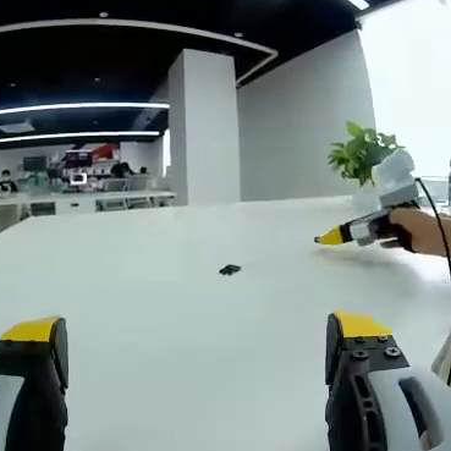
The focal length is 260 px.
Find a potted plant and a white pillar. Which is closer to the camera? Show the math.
Potted plant: pixel (352, 158), depth ≈ 92.9 cm
White pillar: pixel (203, 82), depth ≈ 353.5 cm
Comparison: 92.9 < 353.5
Closer to the camera: potted plant
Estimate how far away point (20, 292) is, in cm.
26.5
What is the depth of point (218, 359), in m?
0.167
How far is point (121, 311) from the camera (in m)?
0.247
